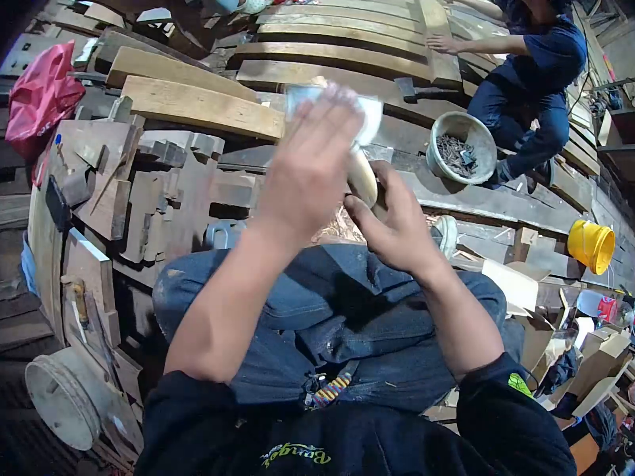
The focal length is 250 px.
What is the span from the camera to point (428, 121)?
855 millimetres

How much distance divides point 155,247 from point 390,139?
3.081ft

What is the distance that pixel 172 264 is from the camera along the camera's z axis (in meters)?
0.305

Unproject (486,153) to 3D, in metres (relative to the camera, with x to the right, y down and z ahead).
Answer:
(0.647, -0.335, 0.740)

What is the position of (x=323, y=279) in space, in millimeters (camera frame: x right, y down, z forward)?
(9, 70, 405)

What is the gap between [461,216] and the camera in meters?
0.908

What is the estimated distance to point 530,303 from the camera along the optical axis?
18.29 inches

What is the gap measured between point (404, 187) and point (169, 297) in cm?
31.1

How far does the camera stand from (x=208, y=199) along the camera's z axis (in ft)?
2.533

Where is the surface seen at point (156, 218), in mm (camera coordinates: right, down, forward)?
(-392, -48, 498)

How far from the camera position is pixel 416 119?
85.3 centimetres

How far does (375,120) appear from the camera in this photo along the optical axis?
8.24 inches

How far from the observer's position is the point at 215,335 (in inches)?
8.98

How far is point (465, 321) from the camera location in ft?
0.785

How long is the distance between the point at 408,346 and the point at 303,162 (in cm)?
34.4
